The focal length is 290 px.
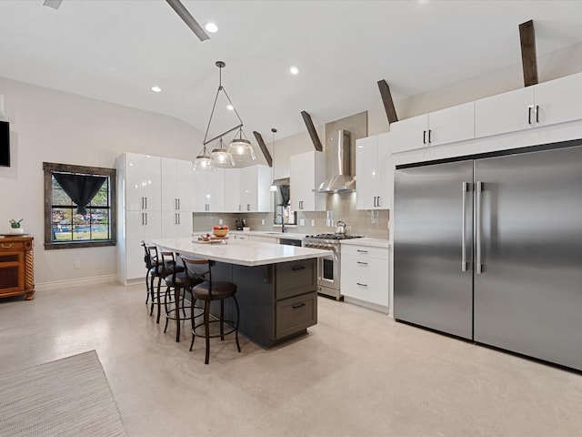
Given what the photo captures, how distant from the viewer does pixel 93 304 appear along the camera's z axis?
4.30m

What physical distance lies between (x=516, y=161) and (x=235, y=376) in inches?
122

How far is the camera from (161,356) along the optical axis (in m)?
2.74

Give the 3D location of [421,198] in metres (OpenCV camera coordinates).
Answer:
(1.46, -0.22, 3.29)

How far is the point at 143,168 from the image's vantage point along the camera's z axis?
217 inches

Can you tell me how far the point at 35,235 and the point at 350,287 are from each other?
5290mm

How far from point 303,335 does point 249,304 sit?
2.23ft

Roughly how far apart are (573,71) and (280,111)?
13.1 feet

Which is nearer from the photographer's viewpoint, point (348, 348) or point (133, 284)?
point (348, 348)

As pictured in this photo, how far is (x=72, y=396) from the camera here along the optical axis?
215 cm

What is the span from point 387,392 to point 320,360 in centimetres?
66

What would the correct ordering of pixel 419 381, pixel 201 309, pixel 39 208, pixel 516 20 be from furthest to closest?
pixel 39 208 → pixel 201 309 → pixel 516 20 → pixel 419 381

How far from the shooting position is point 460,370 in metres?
2.47

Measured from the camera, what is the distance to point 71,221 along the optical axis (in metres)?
5.39

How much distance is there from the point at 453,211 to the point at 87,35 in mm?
4980

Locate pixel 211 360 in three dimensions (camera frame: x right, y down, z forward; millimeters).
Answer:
(-720, 1279, 2654)

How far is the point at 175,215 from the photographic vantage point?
596 centimetres

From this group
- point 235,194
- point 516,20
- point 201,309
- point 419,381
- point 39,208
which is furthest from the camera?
point 235,194

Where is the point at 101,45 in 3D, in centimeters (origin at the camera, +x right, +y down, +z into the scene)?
(-259, -237, 401)

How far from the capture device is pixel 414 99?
416 centimetres

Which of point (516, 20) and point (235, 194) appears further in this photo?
point (235, 194)

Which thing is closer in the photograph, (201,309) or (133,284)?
(201,309)

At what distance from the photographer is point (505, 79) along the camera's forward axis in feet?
10.9
